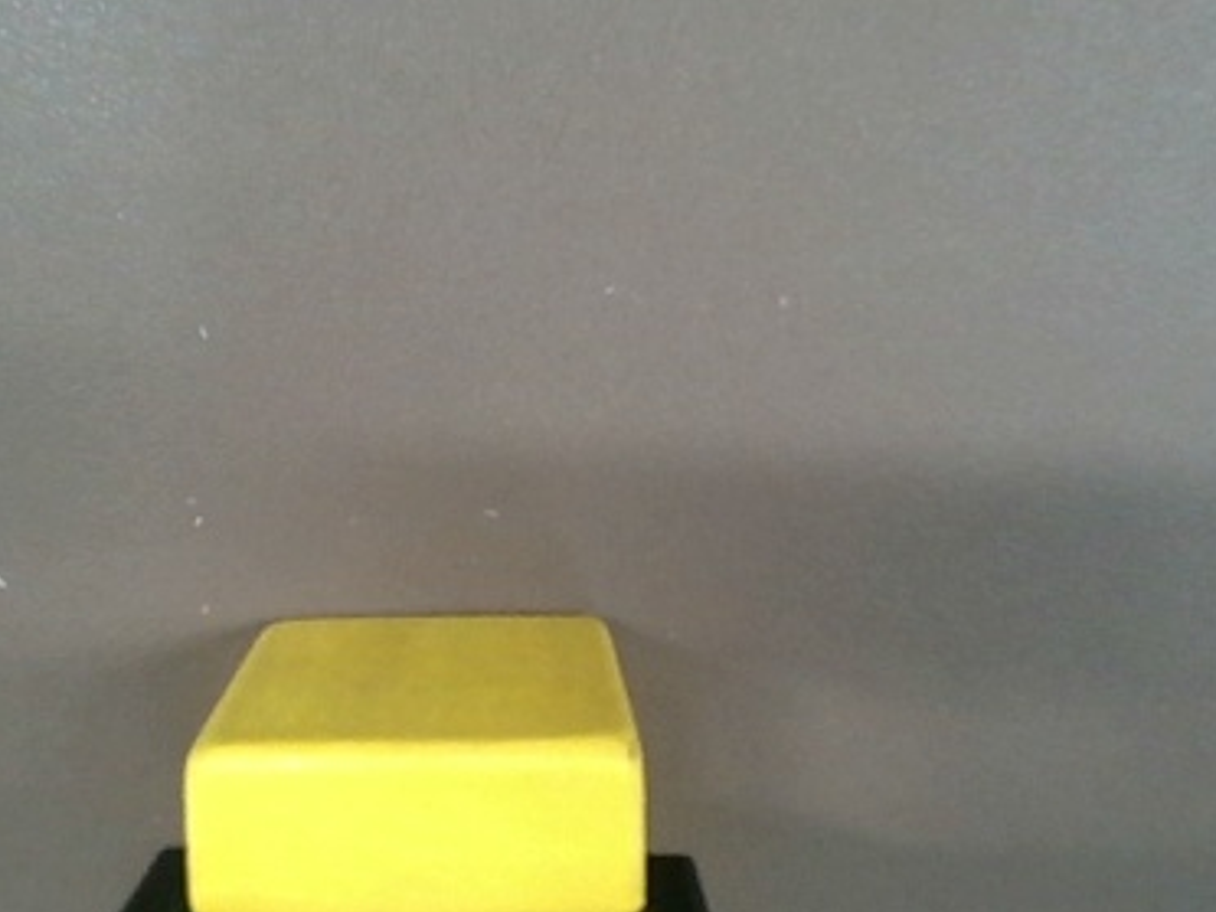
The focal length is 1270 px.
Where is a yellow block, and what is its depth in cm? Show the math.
Position in the image: (413, 789)
Opposite edges: (192, 886), (643, 878)
Size in pixels = sqrt((643 - 192)^2 + (886 - 878)^2) = 451 px
True size: about 4.9 cm
Depth = focal length * true size / size in pixels = 1270 * 4.9 / 451 = 13.8 cm
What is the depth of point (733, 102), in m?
0.169
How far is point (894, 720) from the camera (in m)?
0.185
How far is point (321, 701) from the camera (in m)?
0.150
